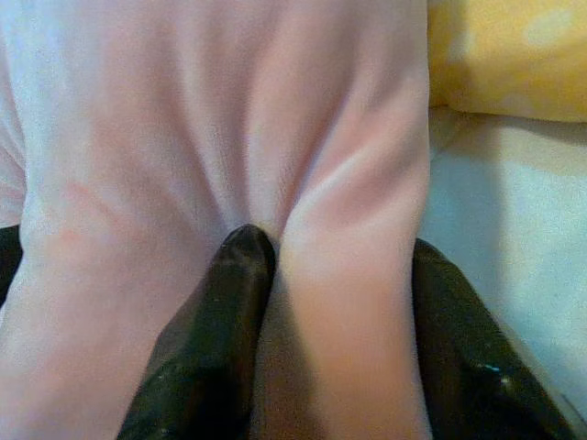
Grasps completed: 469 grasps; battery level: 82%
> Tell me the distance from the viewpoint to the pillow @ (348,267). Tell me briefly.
Maybe 8.0 cm.
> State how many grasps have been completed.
469 grasps have been completed.
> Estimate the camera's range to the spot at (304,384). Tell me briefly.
Approximately 7.3 cm.
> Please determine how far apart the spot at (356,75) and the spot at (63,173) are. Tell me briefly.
Just about 7.7 cm.
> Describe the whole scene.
Soft pink fabric fills much of the view, creased where black gripper fingers press into it. A yellow item with pale spots is in the upper right corner, and a pale, whitish surface lies beneath it.
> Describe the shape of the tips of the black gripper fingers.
Narrow with rounded ends
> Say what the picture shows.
A close-up of black gripper fingers pressing into soft pink fabric.
